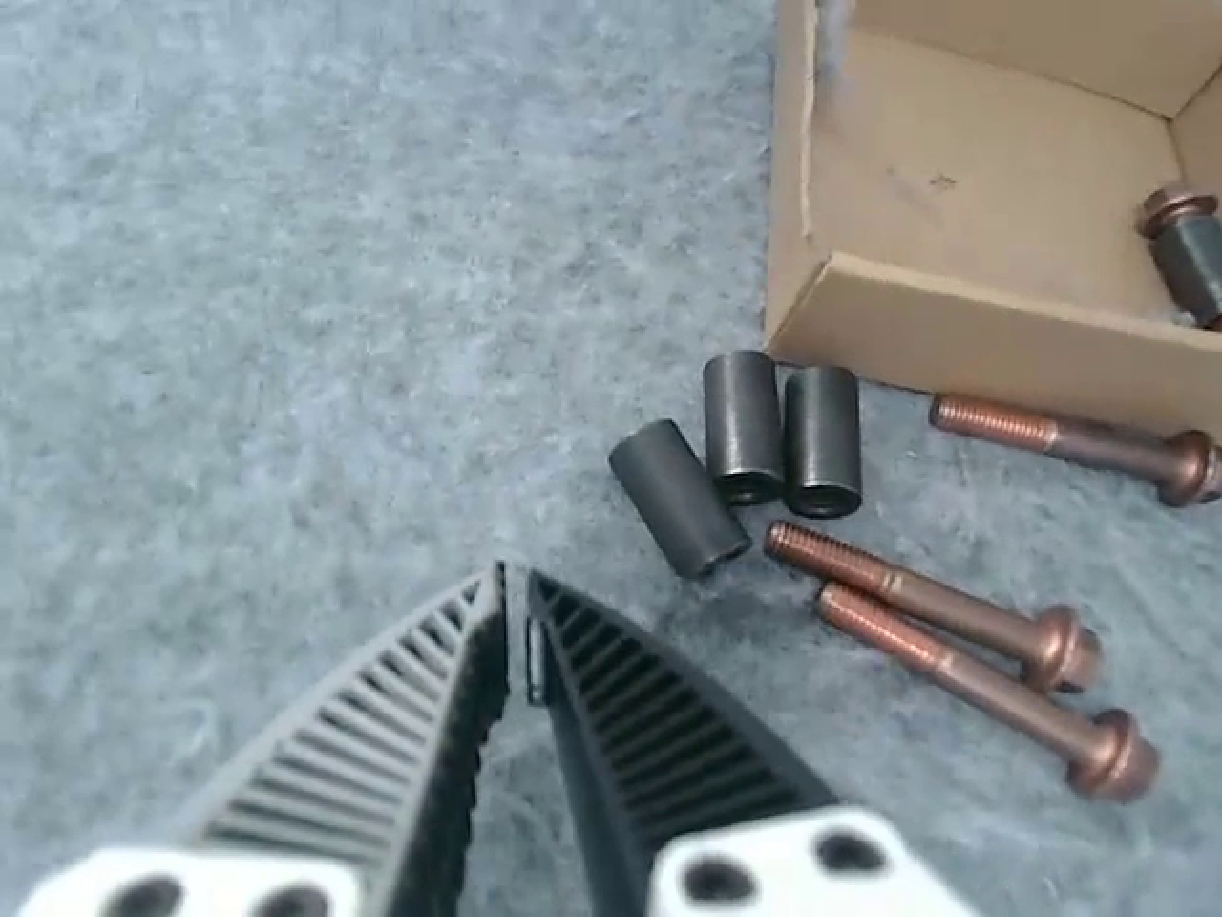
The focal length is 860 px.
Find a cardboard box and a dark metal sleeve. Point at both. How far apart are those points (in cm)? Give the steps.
Cardboard box: pixel (957, 249), depth ~ 25.8 cm
Dark metal sleeve: pixel (694, 526), depth ~ 17.6 cm
Difference in the image plane ~ 11.5 cm
Depth difference = 25.8 - 17.6 = 8.2 cm
Distance = sqrt(difference in the image plane**2 + depth difference**2) = sqrt(11.5**2 + 8.2**2) = 14.1 cm
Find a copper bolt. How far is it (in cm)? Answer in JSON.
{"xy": [1114, 763], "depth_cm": 17.6}
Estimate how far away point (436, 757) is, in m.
0.090
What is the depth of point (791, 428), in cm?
19.6
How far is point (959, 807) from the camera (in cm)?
17.9
